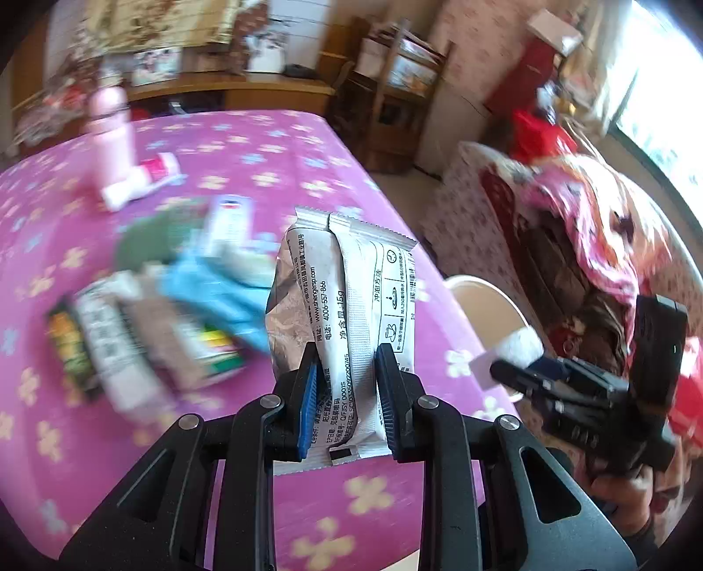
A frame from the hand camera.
Input: Which one's nearer, the surface at (191, 365) or the white sachet wrapper at (347, 316)?
Output: The white sachet wrapper at (347, 316).
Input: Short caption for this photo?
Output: Black gripper holding a printed packet
Input: Between the surface at (401, 131) and the surface at (487, 439), which is nearer the lens?
Output: The surface at (487, 439).
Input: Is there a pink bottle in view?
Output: Yes, at the upper left
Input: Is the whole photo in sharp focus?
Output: No, the held packet is fairly sharp, but the background is blurry.
Input: Can you estimate how far the pink floral tablecloth at (246, 145) is from the white sachet wrapper at (347, 316)? Use centimetres. No need to be exact.
Output: 47 centimeters.
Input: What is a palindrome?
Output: It is a word or phrase that reads the same forwards and backwards.
Input: Which is closer to the camera if you compare the pink floral tablecloth at (246, 145) and the surface at (351, 331)?
Output: The surface at (351, 331).
